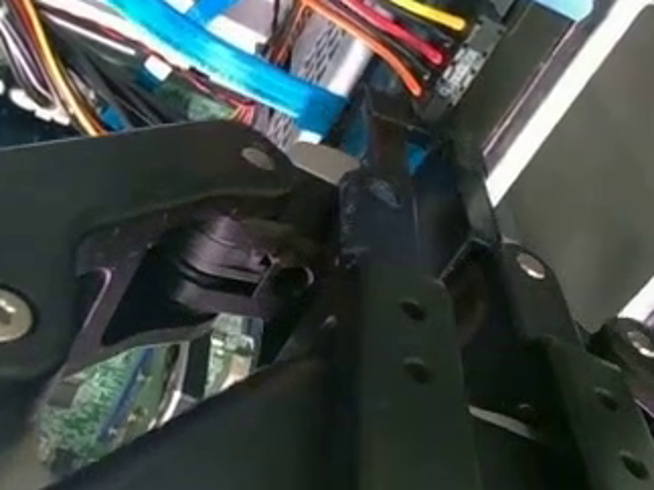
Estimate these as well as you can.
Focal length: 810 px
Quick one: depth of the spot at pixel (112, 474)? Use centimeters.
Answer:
6.7 cm
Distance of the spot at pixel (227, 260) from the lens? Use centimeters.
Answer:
10.8 cm
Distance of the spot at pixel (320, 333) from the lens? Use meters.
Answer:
0.095 m
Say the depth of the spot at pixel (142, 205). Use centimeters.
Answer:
9.1 cm
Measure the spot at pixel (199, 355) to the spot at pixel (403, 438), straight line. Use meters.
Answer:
0.265 m
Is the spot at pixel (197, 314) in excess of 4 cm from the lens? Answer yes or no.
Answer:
yes
